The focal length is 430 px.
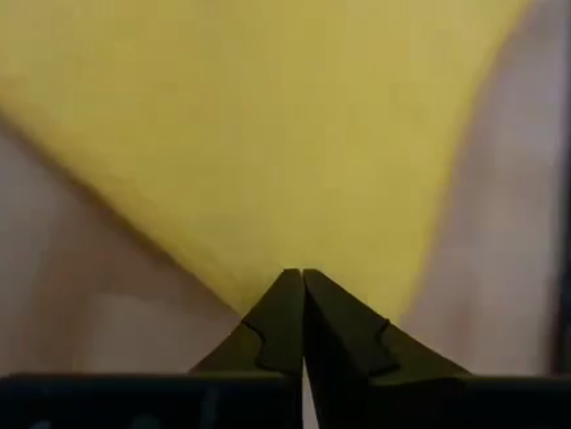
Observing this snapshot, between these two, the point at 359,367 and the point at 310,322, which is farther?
the point at 310,322

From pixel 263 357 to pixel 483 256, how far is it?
11.7 cm

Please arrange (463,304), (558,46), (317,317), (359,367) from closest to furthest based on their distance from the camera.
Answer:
(359,367)
(317,317)
(463,304)
(558,46)

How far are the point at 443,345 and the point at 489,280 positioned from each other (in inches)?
1.27

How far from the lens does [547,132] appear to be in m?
0.185

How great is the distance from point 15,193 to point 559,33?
0.229 meters

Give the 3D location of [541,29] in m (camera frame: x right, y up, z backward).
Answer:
(0.112, 0.081, -0.191)

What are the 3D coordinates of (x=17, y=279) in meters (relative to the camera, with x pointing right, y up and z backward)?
(-0.050, -0.012, -0.077)

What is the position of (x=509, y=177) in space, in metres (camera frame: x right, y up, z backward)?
(0.086, 0.014, -0.167)

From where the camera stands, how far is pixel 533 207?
0.567ft

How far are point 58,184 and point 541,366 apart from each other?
0.180 meters

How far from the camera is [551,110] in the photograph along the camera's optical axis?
0.189 metres

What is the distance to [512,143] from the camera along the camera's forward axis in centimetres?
17.0

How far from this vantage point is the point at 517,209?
0.167 meters

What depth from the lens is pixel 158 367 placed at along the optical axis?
0.090 m

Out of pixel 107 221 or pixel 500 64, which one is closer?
pixel 107 221

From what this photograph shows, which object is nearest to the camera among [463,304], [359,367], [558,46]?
[359,367]

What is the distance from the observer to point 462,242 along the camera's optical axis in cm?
14.9

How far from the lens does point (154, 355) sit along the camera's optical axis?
0.090 metres

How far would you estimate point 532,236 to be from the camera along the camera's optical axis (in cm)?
17.1

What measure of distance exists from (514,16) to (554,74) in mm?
35

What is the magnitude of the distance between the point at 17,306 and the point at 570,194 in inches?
8.33

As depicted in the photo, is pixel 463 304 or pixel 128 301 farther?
pixel 463 304
